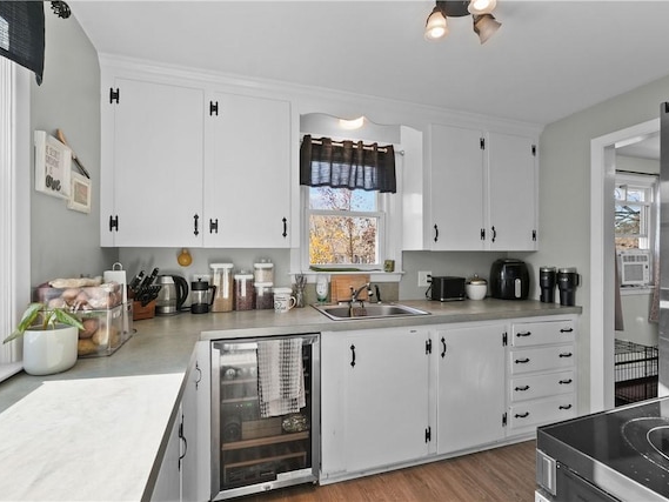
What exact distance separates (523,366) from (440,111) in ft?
6.37

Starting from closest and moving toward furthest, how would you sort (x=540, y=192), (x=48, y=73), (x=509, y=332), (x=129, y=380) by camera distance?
1. (x=129, y=380)
2. (x=48, y=73)
3. (x=509, y=332)
4. (x=540, y=192)

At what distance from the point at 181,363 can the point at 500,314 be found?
1.98 meters

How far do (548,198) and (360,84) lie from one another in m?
1.83

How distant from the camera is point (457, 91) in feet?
7.46

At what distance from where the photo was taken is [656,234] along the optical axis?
377cm

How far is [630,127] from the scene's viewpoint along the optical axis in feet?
7.31

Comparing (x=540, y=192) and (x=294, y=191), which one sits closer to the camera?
(x=294, y=191)

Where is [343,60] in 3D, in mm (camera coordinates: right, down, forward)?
(51, -1077, 1896)

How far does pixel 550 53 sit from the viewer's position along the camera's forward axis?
6.03 ft

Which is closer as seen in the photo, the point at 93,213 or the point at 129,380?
the point at 129,380

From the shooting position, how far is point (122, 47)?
1773 mm

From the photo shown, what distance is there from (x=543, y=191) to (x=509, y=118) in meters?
0.67

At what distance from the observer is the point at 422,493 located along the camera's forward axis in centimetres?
188

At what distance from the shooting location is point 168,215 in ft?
6.49

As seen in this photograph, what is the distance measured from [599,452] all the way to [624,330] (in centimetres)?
380

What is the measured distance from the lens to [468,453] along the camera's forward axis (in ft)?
7.38

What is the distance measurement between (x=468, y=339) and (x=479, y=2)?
5.93 feet

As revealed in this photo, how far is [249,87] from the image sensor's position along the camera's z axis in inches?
83.2

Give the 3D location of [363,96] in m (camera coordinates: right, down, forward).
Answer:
(0.20, -1.07, 2.34)

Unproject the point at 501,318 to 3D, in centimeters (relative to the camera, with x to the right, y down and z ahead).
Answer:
(113, 45, 229)

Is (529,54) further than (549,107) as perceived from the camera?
No

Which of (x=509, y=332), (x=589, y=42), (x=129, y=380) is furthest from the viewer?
(x=509, y=332)
